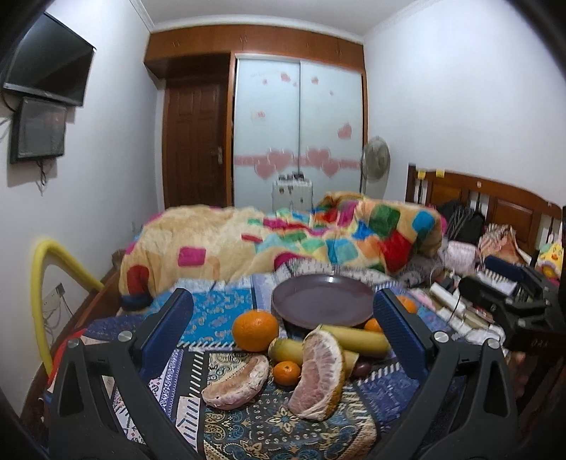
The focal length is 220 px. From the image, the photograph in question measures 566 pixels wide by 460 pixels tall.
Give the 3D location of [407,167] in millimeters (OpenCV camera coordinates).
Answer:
(1117, -549, 1685)

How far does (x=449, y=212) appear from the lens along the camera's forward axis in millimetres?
1103

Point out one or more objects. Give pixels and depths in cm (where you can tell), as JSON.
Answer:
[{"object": "yellow foam tube", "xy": [37, 283]}, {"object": "small mandarin", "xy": [287, 373], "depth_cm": 21.2}, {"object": "colourful quilt", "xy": [283, 241]}, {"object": "empty purple plate", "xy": [322, 303], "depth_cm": 38.4}, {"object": "pomelo wedge", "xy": [318, 379], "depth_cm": 19.0}, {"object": "pomelo slice", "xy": [237, 384], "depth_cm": 19.8}]

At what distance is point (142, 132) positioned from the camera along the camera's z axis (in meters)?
1.89

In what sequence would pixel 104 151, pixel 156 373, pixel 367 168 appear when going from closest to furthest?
1. pixel 156 373
2. pixel 104 151
3. pixel 367 168

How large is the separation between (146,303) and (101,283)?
102.1 centimetres

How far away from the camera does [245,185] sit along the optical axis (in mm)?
2177

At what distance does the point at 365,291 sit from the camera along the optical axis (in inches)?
15.63

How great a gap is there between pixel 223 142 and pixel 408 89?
2196 millimetres

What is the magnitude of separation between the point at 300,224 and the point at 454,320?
86.8 cm

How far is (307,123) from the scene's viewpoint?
2.11 meters

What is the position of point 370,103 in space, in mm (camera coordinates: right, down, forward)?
(999, -1429, 2067)

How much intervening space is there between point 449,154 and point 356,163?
3.995ft

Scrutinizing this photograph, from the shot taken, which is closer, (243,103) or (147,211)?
(243,103)

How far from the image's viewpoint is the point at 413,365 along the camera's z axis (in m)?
0.06

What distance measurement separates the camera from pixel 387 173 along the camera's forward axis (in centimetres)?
198.0

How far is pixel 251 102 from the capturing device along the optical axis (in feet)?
6.39

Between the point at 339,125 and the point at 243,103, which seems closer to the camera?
the point at 243,103
